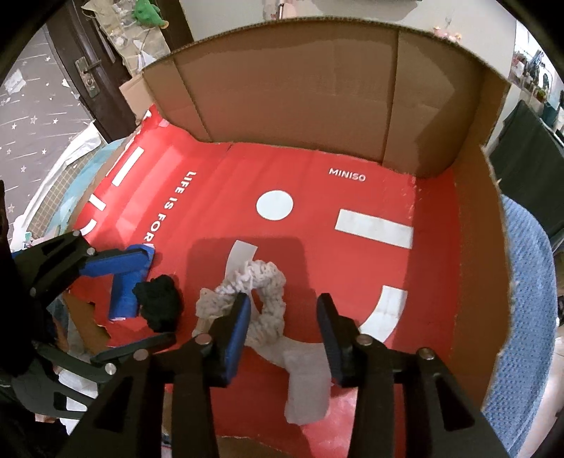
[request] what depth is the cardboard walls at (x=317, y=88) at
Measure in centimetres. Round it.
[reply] 14 cm
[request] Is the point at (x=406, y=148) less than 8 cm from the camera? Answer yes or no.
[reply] no
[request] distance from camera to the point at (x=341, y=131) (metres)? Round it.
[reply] 0.17 m
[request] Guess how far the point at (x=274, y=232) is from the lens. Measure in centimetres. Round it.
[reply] 17 cm
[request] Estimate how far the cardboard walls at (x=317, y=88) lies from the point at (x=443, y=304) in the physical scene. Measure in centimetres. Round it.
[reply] 19 cm
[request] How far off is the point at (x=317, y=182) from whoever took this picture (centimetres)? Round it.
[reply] 19 cm
